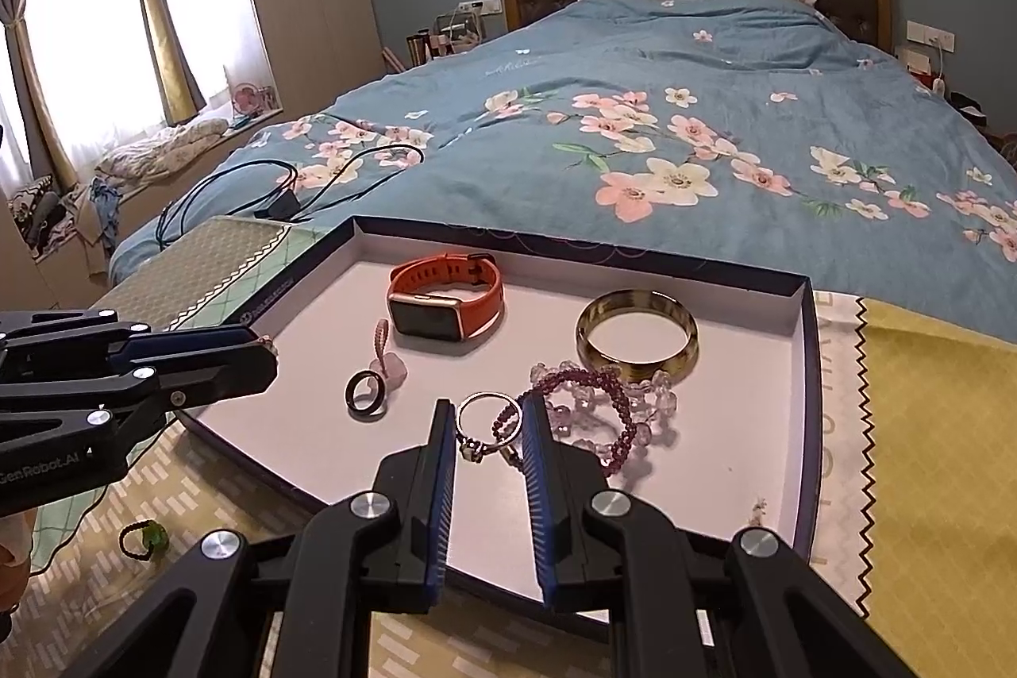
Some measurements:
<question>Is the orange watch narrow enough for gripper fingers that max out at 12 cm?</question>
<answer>yes</answer>
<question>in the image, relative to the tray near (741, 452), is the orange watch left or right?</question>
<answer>left</answer>
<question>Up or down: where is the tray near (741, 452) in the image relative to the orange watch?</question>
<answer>down</answer>
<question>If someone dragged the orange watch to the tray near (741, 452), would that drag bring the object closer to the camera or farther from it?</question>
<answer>closer</answer>
